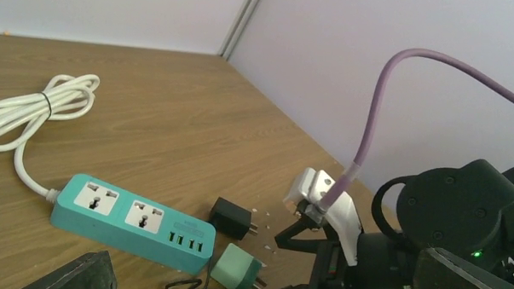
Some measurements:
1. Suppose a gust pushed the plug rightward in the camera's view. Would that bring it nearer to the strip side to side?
no
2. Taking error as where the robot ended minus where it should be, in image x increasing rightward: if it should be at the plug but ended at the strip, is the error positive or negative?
negative
